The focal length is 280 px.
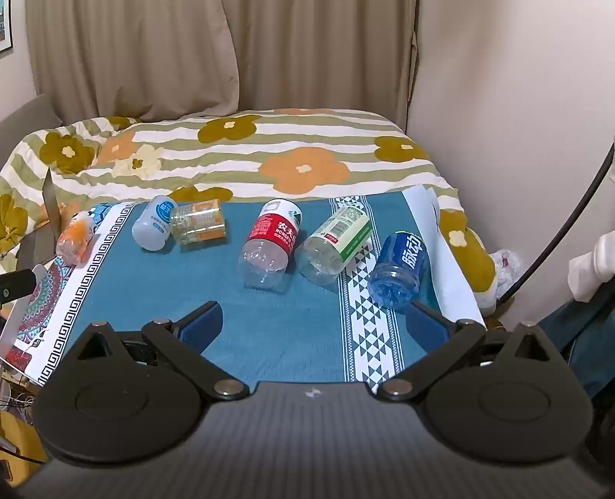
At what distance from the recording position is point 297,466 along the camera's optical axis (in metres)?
0.036

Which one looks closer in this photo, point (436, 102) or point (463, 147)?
point (463, 147)

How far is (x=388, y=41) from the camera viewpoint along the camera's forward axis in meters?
1.198

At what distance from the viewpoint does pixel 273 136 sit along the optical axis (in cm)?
107.6

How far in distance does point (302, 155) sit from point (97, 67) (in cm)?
132.7

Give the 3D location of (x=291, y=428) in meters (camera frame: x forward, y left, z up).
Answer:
(0.046, 0.004, -0.037)

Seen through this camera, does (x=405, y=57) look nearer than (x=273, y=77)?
Yes

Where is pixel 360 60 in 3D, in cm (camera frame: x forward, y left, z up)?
(129.0, -26.0, 92.3)

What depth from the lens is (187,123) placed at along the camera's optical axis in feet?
3.825

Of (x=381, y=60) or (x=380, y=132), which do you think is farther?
(x=381, y=60)

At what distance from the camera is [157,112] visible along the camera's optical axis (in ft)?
4.482

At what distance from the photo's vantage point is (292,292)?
372 millimetres

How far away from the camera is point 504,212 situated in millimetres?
758

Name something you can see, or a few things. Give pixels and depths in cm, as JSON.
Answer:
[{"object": "flowered quilt", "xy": [250, 154], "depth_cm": 99.5}, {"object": "blue patterned cloth", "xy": [269, 315], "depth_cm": 34.7}]

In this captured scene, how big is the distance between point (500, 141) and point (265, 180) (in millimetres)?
773

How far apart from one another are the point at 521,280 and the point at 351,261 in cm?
42.7

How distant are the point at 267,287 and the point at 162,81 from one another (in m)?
1.427

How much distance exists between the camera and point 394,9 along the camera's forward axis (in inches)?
41.65
